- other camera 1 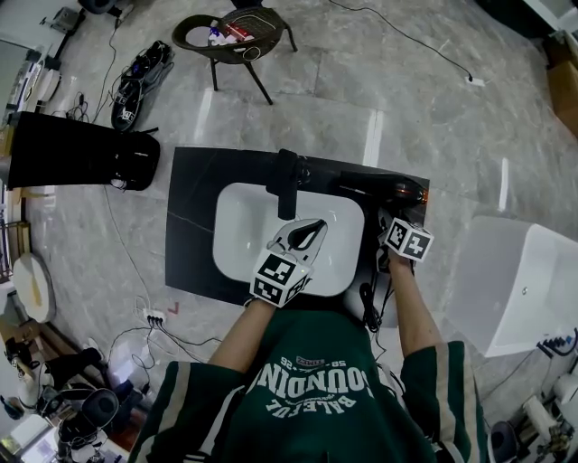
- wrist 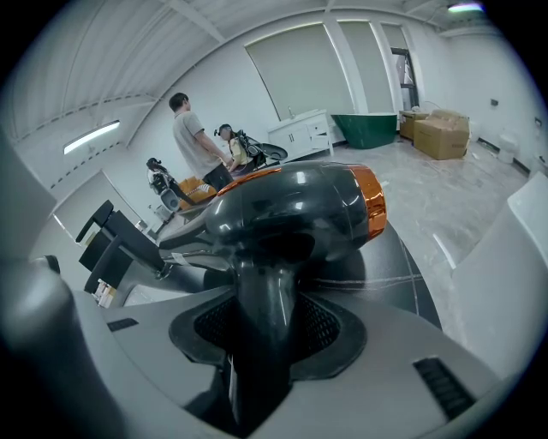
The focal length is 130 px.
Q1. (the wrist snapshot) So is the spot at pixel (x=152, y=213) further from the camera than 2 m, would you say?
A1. Yes.

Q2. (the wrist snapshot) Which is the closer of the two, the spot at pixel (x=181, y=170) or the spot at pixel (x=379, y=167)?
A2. The spot at pixel (x=379, y=167) is the nearer one.

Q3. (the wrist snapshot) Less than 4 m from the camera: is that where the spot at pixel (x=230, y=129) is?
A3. Yes.

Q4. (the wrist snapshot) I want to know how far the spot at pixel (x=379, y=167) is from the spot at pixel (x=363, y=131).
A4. Around 0.79 m.

